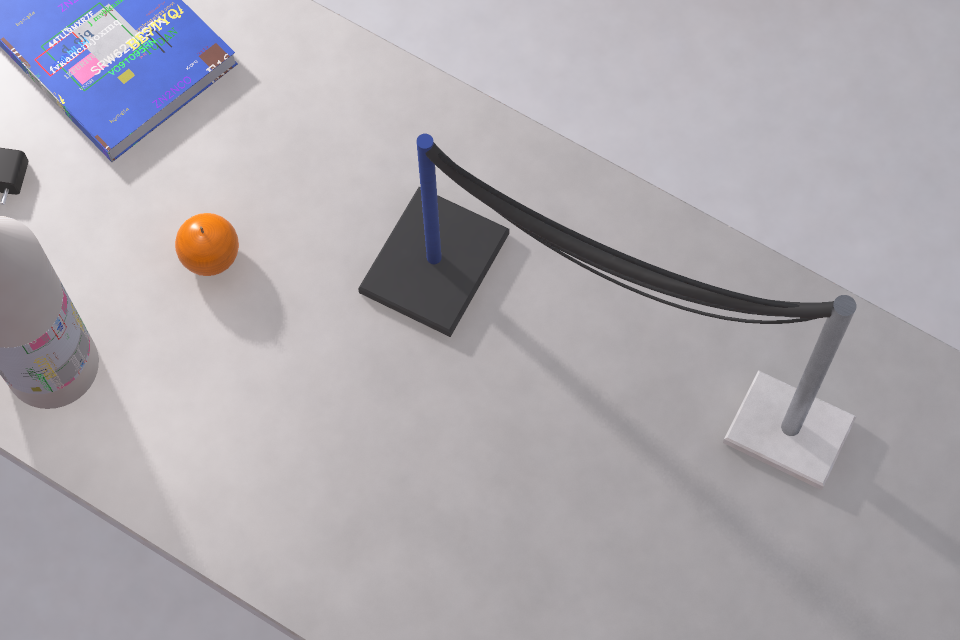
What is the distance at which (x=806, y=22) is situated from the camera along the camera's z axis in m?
2.602

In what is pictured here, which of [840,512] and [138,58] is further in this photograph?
[138,58]

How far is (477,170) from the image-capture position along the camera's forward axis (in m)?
1.812

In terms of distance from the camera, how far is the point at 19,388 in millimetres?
1679

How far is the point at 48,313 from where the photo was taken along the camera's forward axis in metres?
1.567

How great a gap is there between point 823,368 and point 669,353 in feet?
0.767

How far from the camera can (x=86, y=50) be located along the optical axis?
72.50 inches

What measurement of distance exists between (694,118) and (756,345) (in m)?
0.861

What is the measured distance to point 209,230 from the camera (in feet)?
5.676

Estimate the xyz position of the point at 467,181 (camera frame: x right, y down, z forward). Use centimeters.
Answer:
(-1.1, -11.7, 156.7)

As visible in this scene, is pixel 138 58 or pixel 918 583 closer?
pixel 918 583

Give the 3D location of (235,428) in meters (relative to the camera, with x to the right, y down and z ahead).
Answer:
(-0.226, 0.100, 1.713)

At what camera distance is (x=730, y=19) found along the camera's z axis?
8.545ft

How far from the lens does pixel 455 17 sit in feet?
8.564

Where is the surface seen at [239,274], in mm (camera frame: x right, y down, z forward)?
(-230, -44, 1772)

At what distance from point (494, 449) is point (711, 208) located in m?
0.886

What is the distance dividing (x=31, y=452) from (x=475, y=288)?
43.9 centimetres

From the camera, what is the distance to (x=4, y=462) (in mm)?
2365

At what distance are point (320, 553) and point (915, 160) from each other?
1.203m

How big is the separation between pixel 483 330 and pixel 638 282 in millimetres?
219
